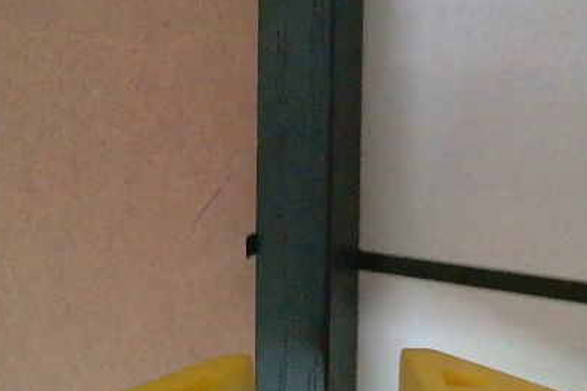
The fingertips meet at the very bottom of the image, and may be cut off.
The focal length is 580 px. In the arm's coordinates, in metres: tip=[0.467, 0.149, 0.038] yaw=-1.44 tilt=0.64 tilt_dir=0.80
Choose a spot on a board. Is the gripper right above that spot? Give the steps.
Board: pixel (49, 177)
Where the gripper would land: (363, 352)
Error right in the picture ≈ -0.081 m
Error up in the picture ≈ 0.035 m
Picture right, in the arm's axes = (cos(yaw), sin(yaw)) = (cos(-1.44), sin(-1.44)) = (0.130, -0.991)
Picture up, in the arm's axes = (-sin(yaw), cos(yaw)) = (0.991, 0.130)
Move = error right × picture right + error up × picture up = -0.081 × (0.130, -0.991) + 0.035 × (0.991, 0.130) = (0.024, 0.085) m
New position = tip + move = (0.467, 0.149) + (0.024, 0.085) = (0.491, 0.234) m
Length of the move = √(0.024² + 0.085²) = 0.088 m
Lined up (within 0.02 m)? 0.088 ≥ 0.02, so no
